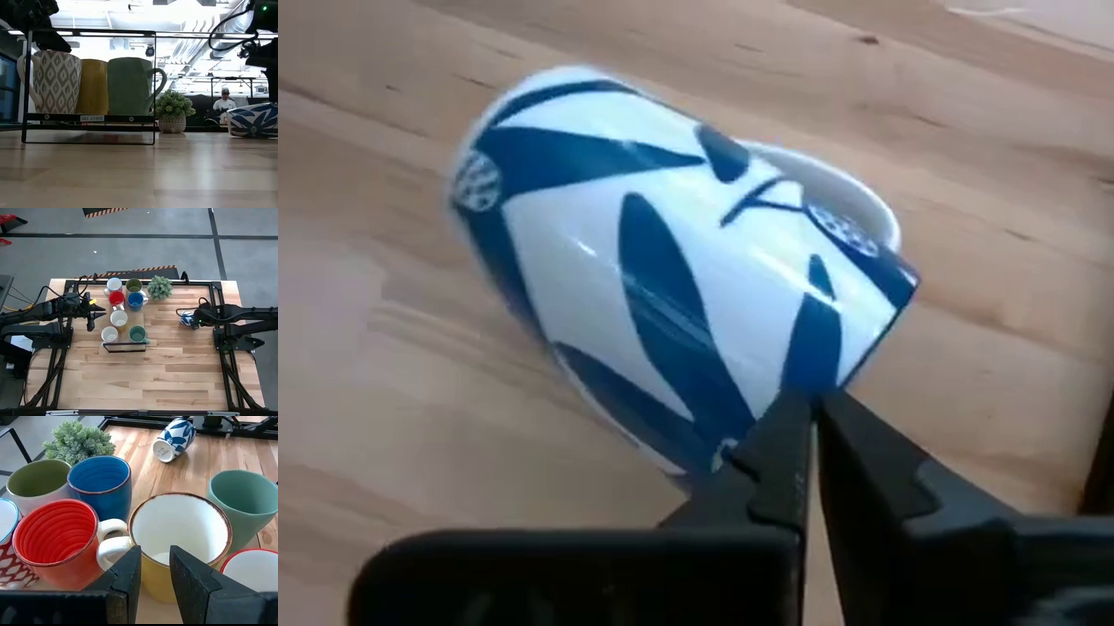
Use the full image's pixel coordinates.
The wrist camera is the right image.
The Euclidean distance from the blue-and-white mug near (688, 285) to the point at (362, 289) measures fifteen centimetres.
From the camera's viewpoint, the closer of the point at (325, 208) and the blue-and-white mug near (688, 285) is the blue-and-white mug near (688, 285).
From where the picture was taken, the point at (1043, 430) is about nineteen centimetres away.
